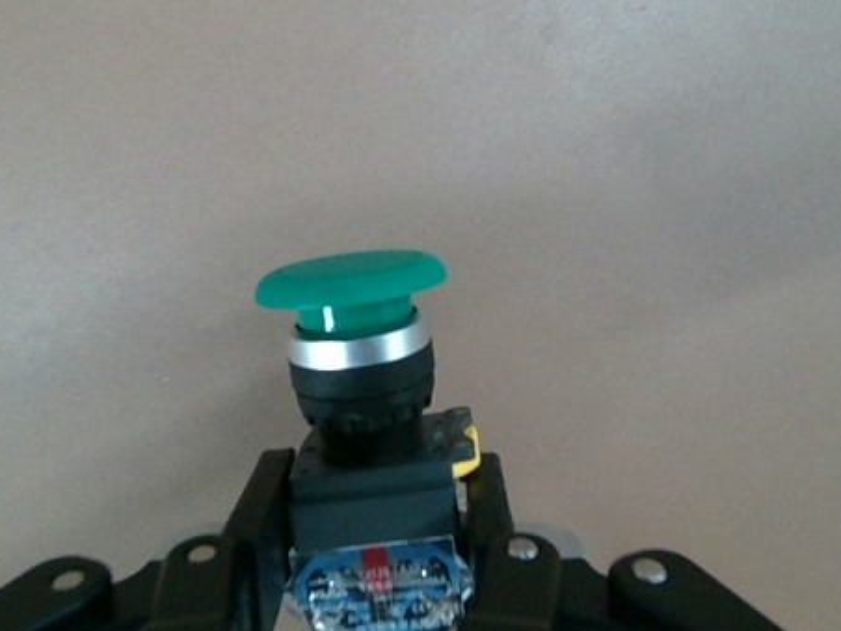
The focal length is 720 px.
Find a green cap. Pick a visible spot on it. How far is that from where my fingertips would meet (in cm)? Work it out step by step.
Where the fingertips would meet: pixel (379, 488), depth ≈ 16.4 cm
Green cap: pixel (345, 296), depth ≈ 14.1 cm
Ahead = object depth − fingertip depth = 14.1 − 16.4 = -2.3 cm
Right of the fingertips ≈ -0.5 cm
Down from the fingertips ≈ -4.6 cm
Distance = √(ahead² + right² + down²) = √((-2.3)² + (-0.5)² + (-4.6)²) = 5.2 cm
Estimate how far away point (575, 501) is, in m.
0.30
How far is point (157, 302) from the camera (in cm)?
29.6
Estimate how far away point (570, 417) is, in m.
0.29
